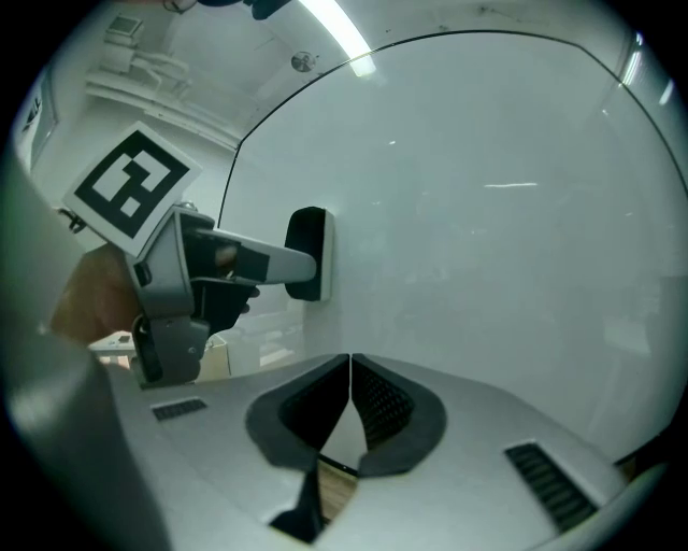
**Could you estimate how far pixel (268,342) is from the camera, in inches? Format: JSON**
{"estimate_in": 10.0}

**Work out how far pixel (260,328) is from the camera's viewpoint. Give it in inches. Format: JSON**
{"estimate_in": 10.5}

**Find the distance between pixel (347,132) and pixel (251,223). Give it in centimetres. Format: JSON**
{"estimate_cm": 25.8}

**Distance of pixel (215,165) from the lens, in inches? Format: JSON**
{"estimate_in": 59.1}

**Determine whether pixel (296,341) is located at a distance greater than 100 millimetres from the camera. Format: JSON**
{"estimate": true}

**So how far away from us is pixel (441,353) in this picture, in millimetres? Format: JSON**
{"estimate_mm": 126}

